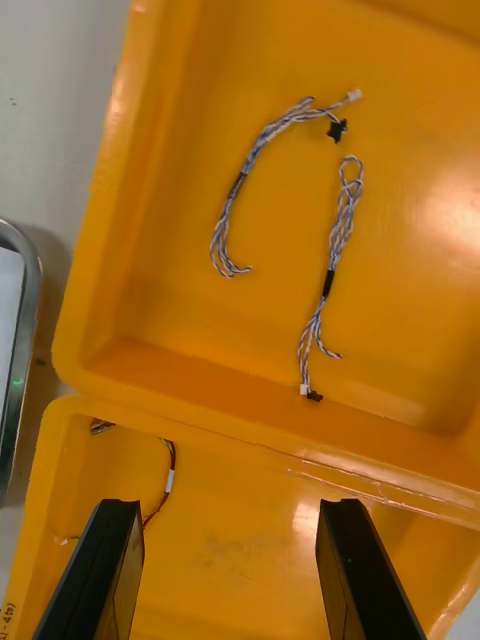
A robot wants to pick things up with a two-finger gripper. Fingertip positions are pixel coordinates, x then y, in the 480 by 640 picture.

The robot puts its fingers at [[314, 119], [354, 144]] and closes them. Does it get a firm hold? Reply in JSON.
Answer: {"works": true}

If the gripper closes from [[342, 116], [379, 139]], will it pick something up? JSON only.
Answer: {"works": false, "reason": "slips"}

